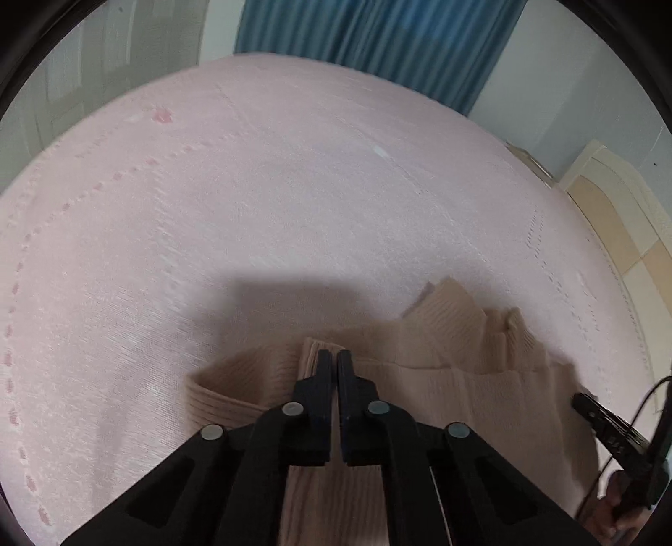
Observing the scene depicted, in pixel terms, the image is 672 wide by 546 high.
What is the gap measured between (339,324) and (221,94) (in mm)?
475

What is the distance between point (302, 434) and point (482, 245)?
293 mm

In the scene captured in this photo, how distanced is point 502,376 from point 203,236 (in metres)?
0.26

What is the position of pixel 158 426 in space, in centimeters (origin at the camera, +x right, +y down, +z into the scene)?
(-8.8, 6.9, 9.7)

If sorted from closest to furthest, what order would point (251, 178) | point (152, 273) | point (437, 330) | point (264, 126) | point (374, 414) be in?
point (374, 414)
point (152, 273)
point (437, 330)
point (251, 178)
point (264, 126)

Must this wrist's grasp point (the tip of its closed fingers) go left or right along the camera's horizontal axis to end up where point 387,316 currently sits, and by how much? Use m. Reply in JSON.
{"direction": "right", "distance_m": 0.037}

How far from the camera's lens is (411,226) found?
242mm

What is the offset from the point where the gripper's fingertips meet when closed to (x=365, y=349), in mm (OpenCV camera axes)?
(20, 0, 24)

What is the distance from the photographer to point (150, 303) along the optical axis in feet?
0.43

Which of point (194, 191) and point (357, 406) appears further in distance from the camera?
point (194, 191)

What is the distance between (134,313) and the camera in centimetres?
12.3

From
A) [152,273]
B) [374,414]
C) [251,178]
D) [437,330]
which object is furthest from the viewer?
[251,178]

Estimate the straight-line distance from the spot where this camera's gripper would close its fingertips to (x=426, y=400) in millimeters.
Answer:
68

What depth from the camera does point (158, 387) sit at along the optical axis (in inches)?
4.24

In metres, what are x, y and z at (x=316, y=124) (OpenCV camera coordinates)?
(-0.023, -0.251, 0.331)

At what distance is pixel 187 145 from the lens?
0.743 feet

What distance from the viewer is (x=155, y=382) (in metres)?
0.11

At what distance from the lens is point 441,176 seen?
34.9 centimetres

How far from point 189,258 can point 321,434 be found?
0.14 meters

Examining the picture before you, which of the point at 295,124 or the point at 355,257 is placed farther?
the point at 295,124

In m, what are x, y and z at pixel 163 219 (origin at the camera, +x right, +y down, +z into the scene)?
(-0.131, -0.057, 0.166)

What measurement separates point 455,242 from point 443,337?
0.419 ft

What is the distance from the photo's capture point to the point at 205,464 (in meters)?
0.05

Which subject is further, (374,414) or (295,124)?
(295,124)

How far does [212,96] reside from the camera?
33.3 cm

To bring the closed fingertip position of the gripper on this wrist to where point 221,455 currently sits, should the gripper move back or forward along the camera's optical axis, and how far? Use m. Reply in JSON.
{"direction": "back", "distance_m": 0.074}

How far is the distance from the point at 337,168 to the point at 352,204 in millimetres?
66
